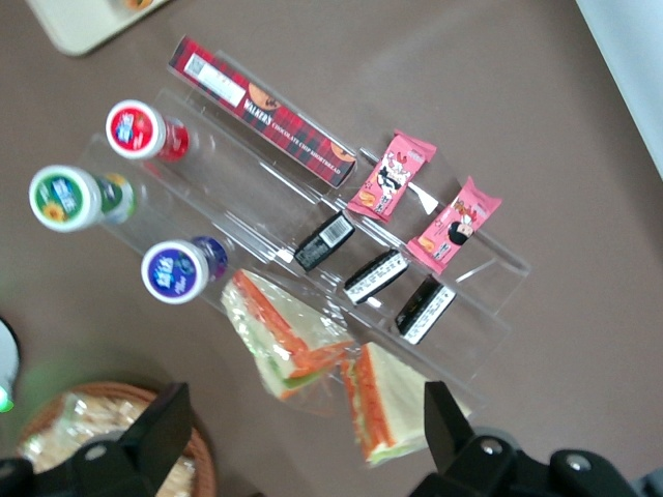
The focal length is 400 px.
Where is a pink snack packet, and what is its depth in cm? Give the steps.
Pixel: (406, 154)
Edge pixels: (367, 216), (416, 139)
Span in the image = sqrt((416 - 367)^2 + (216 - 139)^2) = 91 px
Physical span: about 11.3 cm
Distance from the camera = focal length * physical span / span in the image = 400 * 11.3 / 91 = 49.7 cm
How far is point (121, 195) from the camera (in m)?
0.40
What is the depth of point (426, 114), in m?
0.55
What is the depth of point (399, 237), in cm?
56.9
